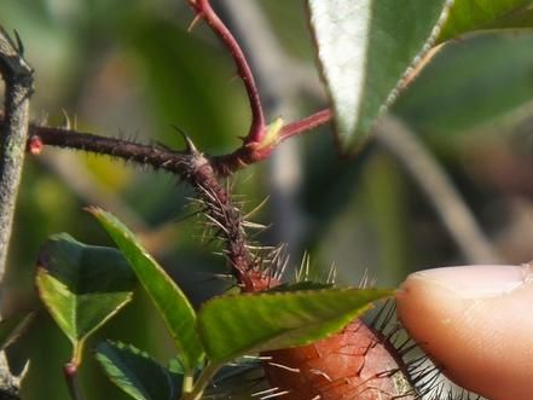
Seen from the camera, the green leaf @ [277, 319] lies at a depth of 6.8 inches.
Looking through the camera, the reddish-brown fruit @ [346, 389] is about 7.8 inches away.
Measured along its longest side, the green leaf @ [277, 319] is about 0.7 inches.
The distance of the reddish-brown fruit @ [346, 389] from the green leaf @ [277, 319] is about 1.1 inches.
